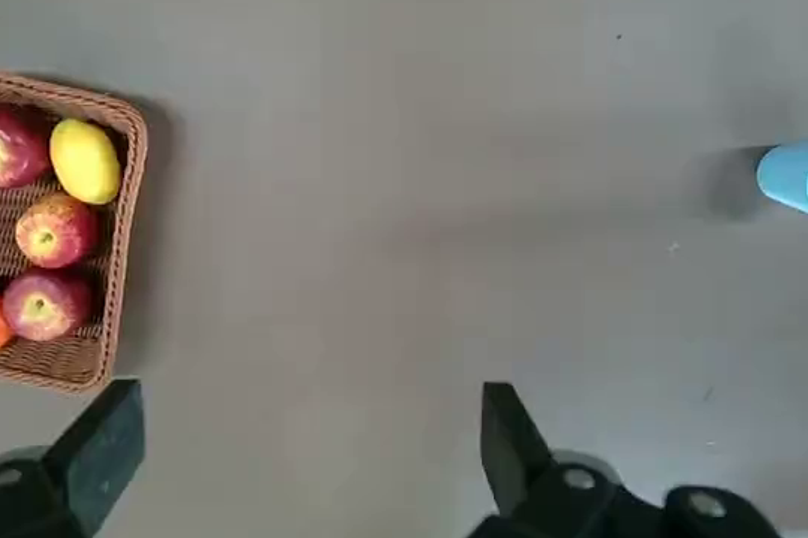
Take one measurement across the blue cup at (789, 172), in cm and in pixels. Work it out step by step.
Actual span ≈ 6.1 cm
Edges: (789, 144), (789, 206)
Span in pixels = 206 - 144 = 62 px
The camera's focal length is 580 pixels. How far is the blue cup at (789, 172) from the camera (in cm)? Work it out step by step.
Depth = focal length · actual span / span in pixels = 580 · 6.1 / 62 = 57.1 cm
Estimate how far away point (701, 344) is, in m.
0.622
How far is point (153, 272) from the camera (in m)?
0.619
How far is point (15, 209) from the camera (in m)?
0.597
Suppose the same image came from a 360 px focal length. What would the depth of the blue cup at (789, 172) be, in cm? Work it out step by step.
Depth = focal length · actual span / span in pixels = 360 · 6.1 / 62 = 35.4 cm
